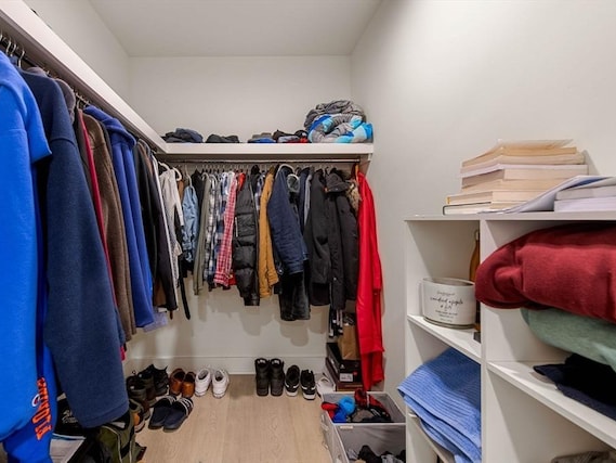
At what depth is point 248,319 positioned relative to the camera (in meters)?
2.32

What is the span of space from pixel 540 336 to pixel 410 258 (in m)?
0.44

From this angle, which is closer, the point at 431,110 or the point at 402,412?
the point at 431,110

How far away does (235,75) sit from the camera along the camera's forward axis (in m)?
2.28

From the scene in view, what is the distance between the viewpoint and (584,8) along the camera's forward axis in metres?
0.68

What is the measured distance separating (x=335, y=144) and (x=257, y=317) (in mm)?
1486

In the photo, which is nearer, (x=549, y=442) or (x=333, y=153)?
(x=549, y=442)

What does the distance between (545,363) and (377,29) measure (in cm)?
197

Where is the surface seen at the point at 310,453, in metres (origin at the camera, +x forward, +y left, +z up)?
(1.52, -0.01, -1.19)

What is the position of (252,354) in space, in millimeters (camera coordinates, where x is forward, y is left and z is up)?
(2323, 464, -1015)

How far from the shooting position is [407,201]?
1470mm

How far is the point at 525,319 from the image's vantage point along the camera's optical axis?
0.61m

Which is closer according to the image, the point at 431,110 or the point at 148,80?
the point at 431,110

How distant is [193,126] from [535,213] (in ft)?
7.68

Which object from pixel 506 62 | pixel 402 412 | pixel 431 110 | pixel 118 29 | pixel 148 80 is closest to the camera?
pixel 506 62

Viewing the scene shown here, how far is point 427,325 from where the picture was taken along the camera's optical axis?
0.87 metres

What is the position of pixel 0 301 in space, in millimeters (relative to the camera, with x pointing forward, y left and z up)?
(516, 595, -136)

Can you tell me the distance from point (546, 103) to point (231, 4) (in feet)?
5.83

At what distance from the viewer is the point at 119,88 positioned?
207 centimetres

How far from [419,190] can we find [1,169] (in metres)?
1.41

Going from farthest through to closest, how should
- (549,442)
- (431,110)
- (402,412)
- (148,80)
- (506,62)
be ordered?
(148,80) → (402,412) → (431,110) → (506,62) → (549,442)

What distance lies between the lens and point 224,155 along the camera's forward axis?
2.01 meters

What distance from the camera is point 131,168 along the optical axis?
1.08 meters
